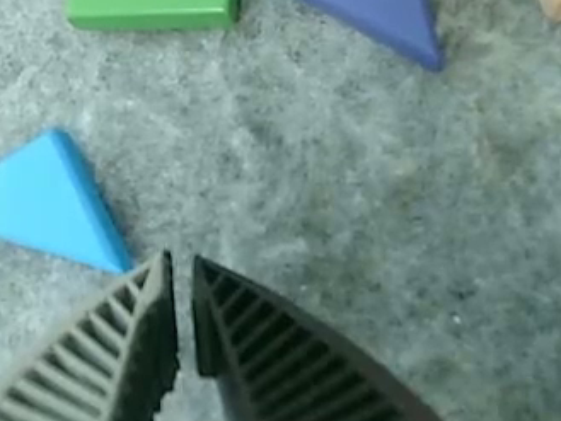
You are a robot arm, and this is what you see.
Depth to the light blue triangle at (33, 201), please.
About 163 millimetres.

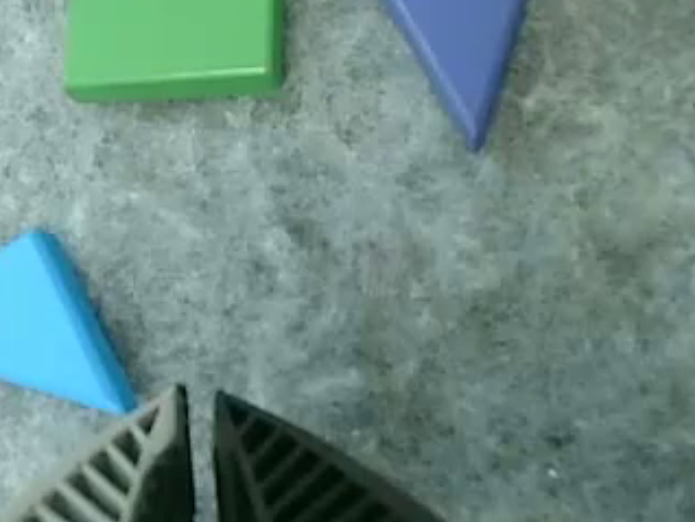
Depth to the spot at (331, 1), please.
About 170 millimetres.

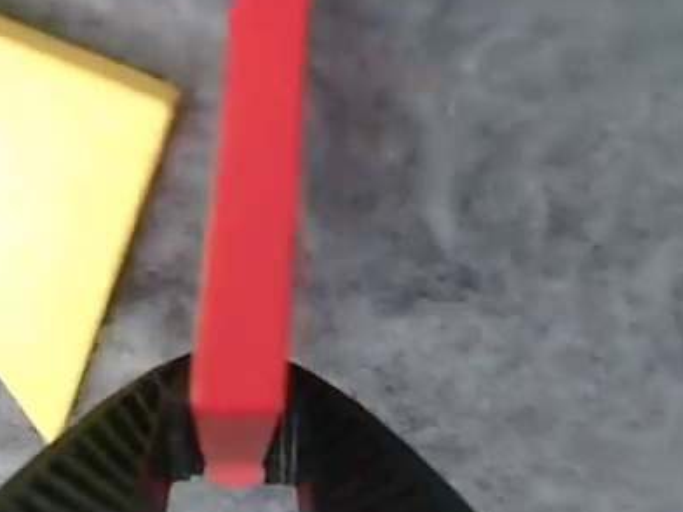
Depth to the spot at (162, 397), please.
About 111 millimetres.

